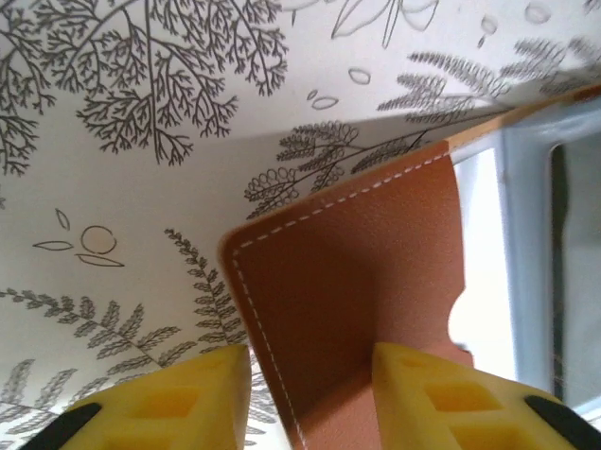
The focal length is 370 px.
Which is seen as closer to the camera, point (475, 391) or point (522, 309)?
point (475, 391)

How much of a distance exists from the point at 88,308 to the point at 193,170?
4.3cm

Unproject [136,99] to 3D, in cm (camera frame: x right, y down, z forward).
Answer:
(-3.5, -2.7, 7.9)

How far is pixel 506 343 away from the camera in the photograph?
11.8 cm

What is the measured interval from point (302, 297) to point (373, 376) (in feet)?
0.09

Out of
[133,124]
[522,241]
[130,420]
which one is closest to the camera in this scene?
[130,420]

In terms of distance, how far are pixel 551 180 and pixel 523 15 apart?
1.68 inches

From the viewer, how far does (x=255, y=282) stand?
0.08 metres

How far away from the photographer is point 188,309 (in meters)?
0.10

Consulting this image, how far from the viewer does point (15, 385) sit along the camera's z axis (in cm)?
9.3

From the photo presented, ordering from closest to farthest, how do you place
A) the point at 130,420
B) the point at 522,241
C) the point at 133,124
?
the point at 130,420 < the point at 133,124 < the point at 522,241

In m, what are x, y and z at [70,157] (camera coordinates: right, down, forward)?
(-0.050, -0.015, 0.080)

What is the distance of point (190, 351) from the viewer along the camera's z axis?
0.326 feet

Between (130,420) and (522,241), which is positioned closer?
(130,420)

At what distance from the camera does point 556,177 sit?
0.10 m

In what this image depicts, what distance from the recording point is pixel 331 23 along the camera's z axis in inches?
3.22

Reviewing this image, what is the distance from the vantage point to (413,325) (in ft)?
0.33

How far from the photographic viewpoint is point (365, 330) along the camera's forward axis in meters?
0.09

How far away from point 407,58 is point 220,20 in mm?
44

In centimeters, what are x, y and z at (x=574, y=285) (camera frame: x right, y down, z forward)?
(8.4, 1.8, 11.1)

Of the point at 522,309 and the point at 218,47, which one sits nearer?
the point at 218,47
